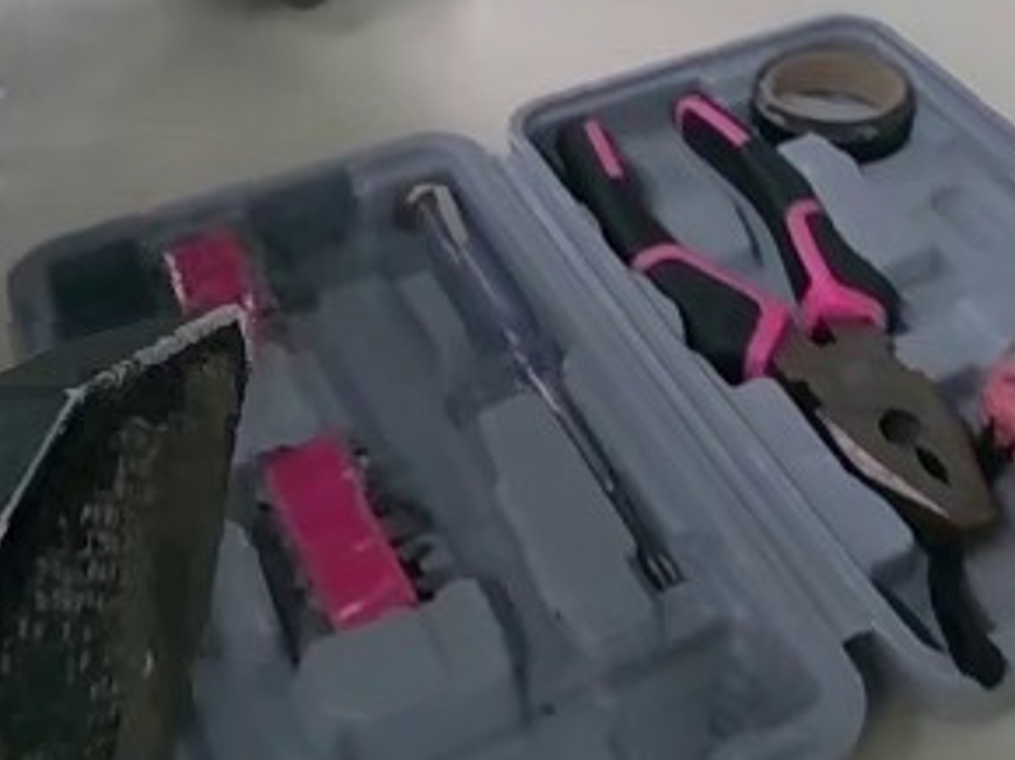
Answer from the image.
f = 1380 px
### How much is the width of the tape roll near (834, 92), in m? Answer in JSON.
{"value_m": 0.042}

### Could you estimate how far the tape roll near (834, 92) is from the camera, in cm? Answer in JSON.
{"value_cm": 37.4}

